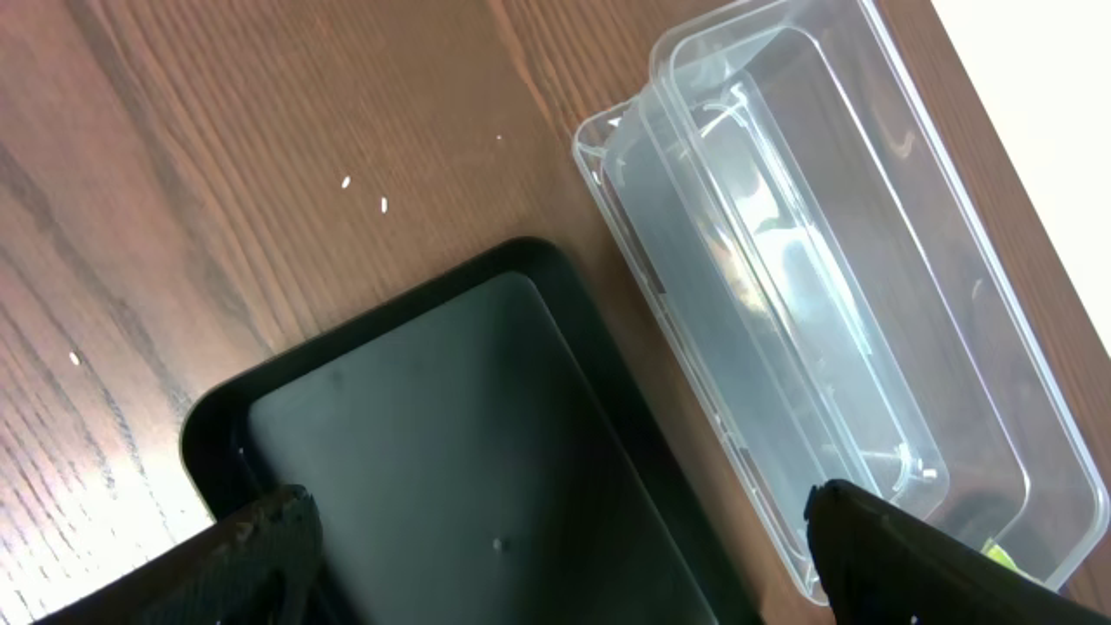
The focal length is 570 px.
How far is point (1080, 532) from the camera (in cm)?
28.6
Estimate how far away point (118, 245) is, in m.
0.257
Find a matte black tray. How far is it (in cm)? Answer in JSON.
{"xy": [453, 417], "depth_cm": 29.2}
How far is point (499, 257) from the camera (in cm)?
30.0
